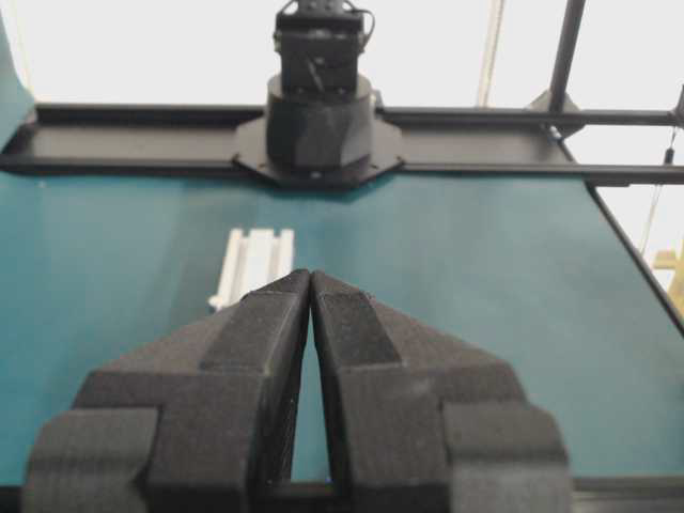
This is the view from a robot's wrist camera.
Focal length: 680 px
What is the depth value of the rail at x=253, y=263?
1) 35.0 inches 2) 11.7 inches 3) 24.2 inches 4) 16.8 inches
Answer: 3) 24.2 inches
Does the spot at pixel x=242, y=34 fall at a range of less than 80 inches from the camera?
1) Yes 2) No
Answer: 1) Yes
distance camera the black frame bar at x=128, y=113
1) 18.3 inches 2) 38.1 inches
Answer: 2) 38.1 inches
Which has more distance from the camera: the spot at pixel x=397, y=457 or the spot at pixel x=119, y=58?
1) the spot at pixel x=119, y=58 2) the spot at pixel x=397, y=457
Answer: 1) the spot at pixel x=119, y=58
